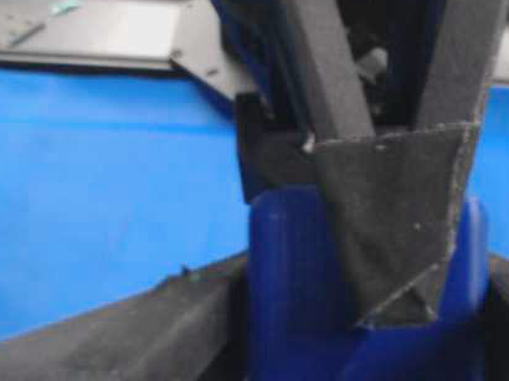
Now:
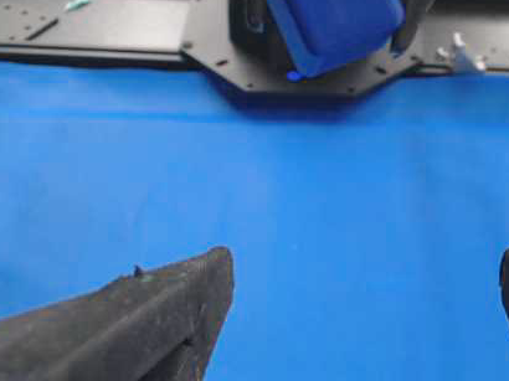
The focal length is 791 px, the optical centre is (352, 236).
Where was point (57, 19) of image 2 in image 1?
[44, 24]
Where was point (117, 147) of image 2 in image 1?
[103, 158]
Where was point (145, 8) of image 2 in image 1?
[135, 12]
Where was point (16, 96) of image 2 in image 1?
[0, 104]
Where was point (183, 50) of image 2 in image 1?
[173, 59]
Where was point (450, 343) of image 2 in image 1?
hidden
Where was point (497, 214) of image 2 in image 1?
[494, 231]
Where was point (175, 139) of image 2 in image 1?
[164, 151]
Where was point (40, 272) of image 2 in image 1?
[21, 290]
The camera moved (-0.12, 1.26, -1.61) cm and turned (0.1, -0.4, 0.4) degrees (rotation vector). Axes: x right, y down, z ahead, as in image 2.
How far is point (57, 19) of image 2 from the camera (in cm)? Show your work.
In image 1: (44, 24)
Lens distortion: small
Without the rotation = (44, 24) rotated by (-0.1, 0.4, -0.4) degrees = (49, 28)
Parallax in y = 28 - 19 = 9 px, too small to triangulate
Depth by eye ≈ 70.3 cm
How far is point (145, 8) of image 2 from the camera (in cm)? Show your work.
In image 1: (135, 12)
Lens distortion: small
Without the rotation = (135, 12) rotated by (-0.1, 0.4, -0.4) degrees = (139, 15)
Parallax in y = 15 - 8 = 7 px, too small to triangulate
Depth by eye ≈ 73.0 cm
